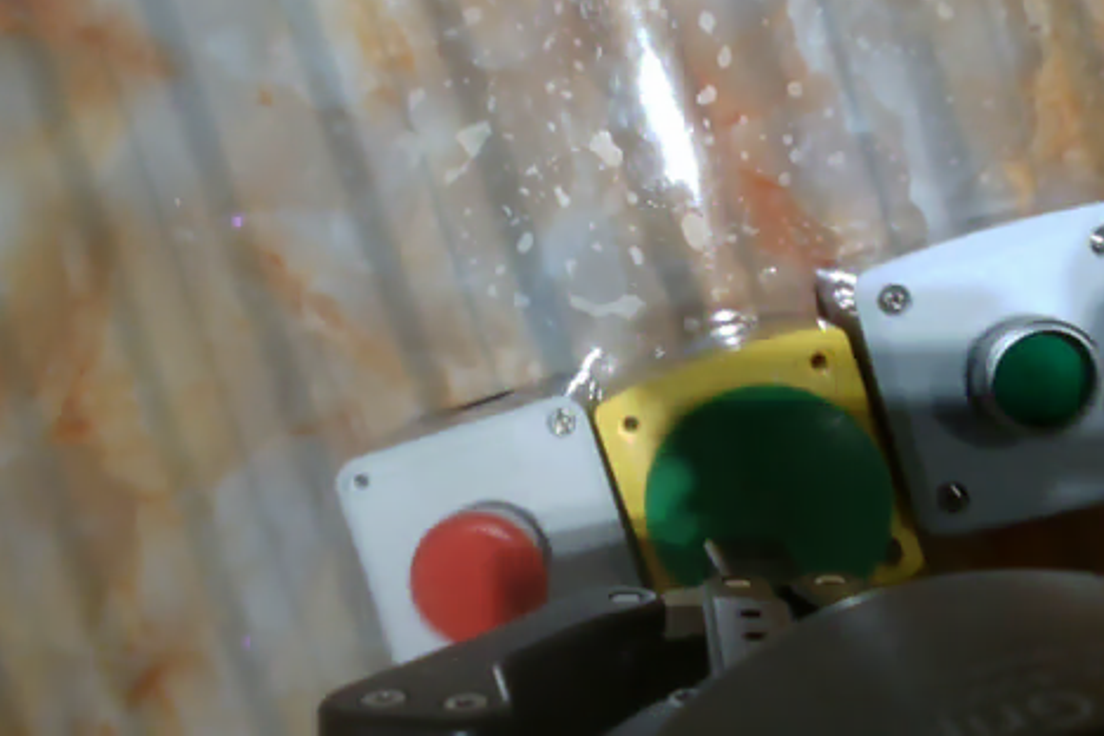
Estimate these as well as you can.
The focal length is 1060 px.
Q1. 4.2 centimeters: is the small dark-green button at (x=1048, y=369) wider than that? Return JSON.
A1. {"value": false}

